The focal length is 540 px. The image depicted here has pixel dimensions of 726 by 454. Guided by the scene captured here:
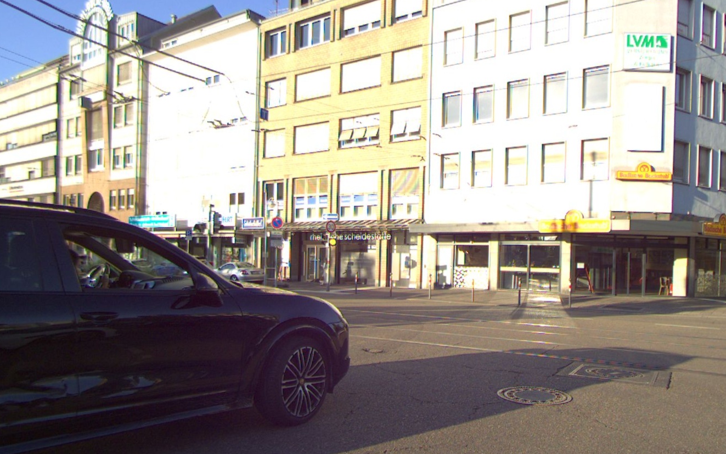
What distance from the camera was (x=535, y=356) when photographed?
25.0 ft

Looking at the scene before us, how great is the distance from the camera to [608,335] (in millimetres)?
10067

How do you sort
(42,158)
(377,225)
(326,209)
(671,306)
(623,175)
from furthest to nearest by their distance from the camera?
1. (42,158)
2. (326,209)
3. (377,225)
4. (623,175)
5. (671,306)

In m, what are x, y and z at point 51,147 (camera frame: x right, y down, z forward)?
(-29.16, -7.10, 54.29)

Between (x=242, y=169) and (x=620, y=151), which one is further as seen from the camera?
(x=242, y=169)

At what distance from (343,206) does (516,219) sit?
12154 millimetres

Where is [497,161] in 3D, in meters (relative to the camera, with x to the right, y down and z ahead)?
(6.52, -3.05, 25.79)

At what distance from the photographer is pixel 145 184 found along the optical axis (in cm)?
4484

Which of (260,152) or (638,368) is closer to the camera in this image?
(638,368)

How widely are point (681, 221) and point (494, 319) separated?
40.2 feet

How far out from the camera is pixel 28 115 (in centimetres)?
5756

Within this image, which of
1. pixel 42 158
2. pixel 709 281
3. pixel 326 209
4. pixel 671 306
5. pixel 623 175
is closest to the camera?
pixel 671 306

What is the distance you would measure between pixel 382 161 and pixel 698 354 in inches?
914

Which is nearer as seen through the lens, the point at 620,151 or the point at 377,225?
the point at 620,151

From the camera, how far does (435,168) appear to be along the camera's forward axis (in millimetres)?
28029

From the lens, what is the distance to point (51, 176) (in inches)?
2121

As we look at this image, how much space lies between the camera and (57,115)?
178ft

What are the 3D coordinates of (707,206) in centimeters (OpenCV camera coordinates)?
(1591, -92, 2380)

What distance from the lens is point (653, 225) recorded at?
20.3 m

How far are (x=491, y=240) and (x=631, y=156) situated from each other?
717 centimetres

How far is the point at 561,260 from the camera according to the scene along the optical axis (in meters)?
23.6

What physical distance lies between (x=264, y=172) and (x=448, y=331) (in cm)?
2786

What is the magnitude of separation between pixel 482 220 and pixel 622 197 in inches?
238
